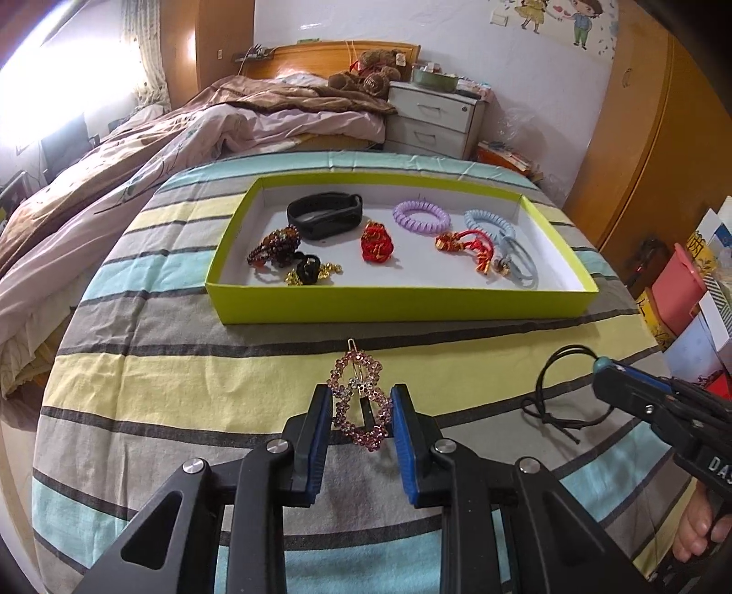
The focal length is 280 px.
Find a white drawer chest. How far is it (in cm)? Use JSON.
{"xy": [434, 119], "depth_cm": 95.7}
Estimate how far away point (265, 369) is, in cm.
14.4
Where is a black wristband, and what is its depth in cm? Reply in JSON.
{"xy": [325, 215], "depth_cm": 20.4}
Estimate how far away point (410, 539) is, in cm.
9.6
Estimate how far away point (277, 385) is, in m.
0.140
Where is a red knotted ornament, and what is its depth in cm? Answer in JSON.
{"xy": [377, 241], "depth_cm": 19.9}
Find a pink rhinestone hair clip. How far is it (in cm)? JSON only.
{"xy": [358, 397], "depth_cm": 13.0}
